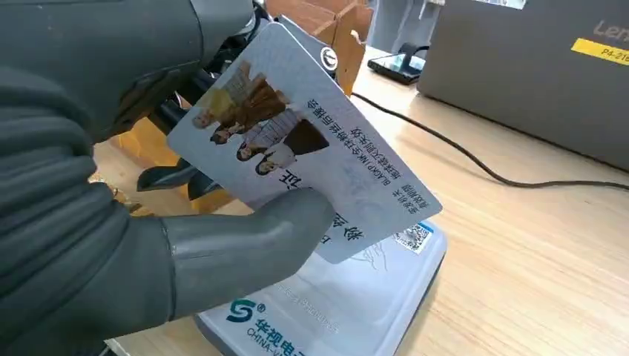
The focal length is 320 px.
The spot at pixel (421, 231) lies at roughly 21.3 cm from the camera.
